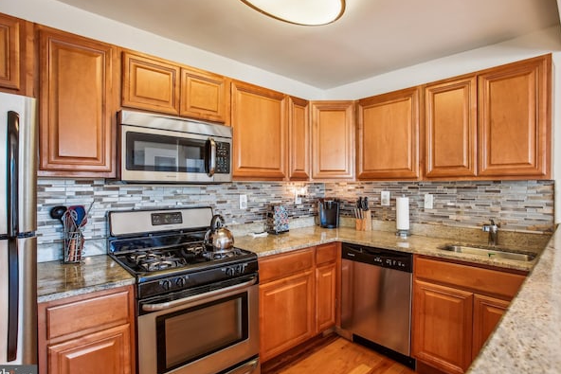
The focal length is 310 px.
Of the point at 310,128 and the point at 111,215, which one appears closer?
the point at 111,215

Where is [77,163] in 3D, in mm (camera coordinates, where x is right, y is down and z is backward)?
(-1120, -131, -1666)

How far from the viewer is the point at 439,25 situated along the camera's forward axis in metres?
2.07

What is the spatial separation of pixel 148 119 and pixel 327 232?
1865 millimetres

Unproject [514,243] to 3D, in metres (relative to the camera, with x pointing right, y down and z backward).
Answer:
(1.71, 0.42, -2.29)

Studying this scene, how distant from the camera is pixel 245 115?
242 cm

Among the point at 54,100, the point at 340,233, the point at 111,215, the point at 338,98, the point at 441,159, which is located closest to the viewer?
the point at 54,100

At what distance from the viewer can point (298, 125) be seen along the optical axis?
9.27 feet

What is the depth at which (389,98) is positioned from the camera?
2683 mm

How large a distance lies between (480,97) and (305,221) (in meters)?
1.87

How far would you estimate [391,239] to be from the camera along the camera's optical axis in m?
2.58

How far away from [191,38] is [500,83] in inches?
86.9

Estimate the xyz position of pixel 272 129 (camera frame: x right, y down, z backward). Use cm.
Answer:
(-7, -49, -259)

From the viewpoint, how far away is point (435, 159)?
242 cm

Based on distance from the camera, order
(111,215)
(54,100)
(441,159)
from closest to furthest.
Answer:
(54,100), (111,215), (441,159)

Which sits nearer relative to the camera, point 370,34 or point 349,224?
point 370,34

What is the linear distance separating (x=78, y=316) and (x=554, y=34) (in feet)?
10.9

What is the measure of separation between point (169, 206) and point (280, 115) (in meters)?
1.20

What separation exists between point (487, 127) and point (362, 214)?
129cm

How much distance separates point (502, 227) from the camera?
235cm

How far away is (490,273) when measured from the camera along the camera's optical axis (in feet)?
6.26

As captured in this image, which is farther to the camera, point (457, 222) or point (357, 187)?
point (357, 187)

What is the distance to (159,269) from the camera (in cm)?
165
